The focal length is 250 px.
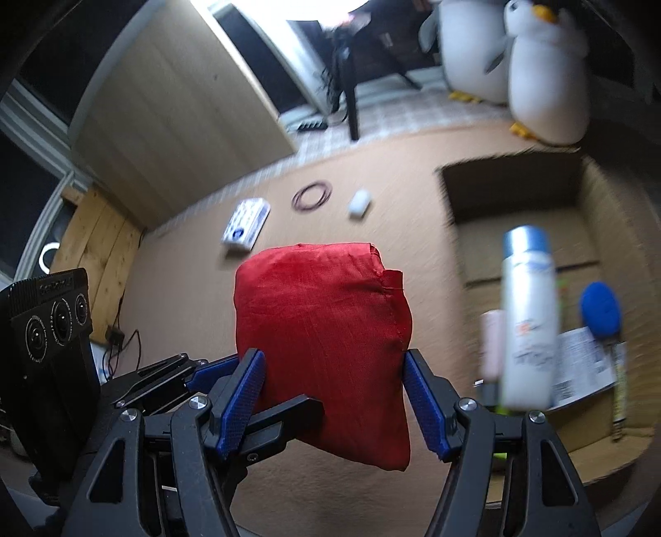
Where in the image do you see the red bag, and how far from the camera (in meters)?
[322,331], 0.108 meters

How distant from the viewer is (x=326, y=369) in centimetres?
10.5

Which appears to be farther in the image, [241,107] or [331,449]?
[241,107]

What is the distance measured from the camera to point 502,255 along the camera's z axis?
191 mm

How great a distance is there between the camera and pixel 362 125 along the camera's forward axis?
367mm

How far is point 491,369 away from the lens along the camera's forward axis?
0.14 meters

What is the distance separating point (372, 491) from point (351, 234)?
0.867 feet

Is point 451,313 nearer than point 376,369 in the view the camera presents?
No

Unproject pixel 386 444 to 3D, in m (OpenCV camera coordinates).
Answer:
(0.027, 0.078, 0.103)

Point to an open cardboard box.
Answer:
(599, 198)

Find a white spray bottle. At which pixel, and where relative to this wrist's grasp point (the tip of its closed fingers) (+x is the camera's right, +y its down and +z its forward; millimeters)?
(527,318), offset (129, -13, 1)

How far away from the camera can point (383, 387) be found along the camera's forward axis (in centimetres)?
10.4

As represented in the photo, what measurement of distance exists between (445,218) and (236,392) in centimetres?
24.2

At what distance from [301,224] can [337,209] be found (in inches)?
2.04

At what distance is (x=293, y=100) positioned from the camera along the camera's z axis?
0.44m

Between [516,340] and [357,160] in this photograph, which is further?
[357,160]

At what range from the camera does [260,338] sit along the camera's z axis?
11.6 centimetres

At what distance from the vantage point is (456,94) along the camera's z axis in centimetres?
30.0

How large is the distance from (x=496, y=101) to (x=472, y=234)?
0.27m

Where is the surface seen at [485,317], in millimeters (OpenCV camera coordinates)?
(106, 23, 150)
